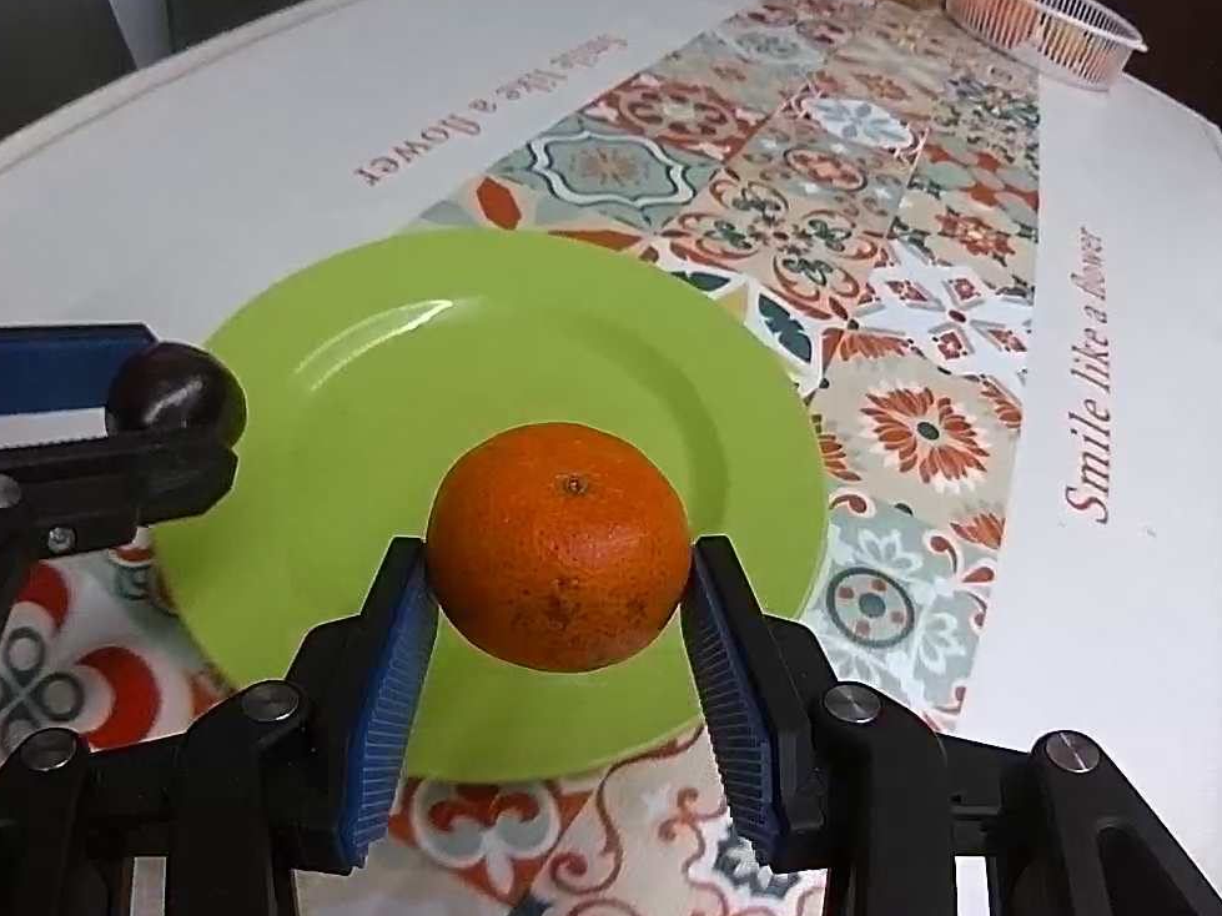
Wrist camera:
Question: In an unaltered print of this photo, which half, right or left, should you tell a friend to check for the part of the green plate at (x=385, y=360)?
Answer: left

Question: Would shoving the white basket at (x=1030, y=16) leftward bring it closer to the middle of the picture?
Answer: yes

Question: Taking max over x of the image's centre point and the white basket at (x=1030, y=16), which would be picked, the centre or the object?
Answer: the object

Question: If the dark round fruit at (x=162, y=387) were dragged vertically to the bottom of the photo, would the bottom-right quarter contain it?
Answer: no

Question: One statement says the green plate at (x=385, y=360) is right of the image centre; another says it is left. Which should be rejected, the first or the second?
Answer: the first

Question: If you scatter-plot the objects' pixel coordinates on matplotlib's default y-up axes without inverting them, which of the orange at (x=558, y=539) or the dark round fruit at (x=162, y=387) is plotted higher?
Answer: the orange

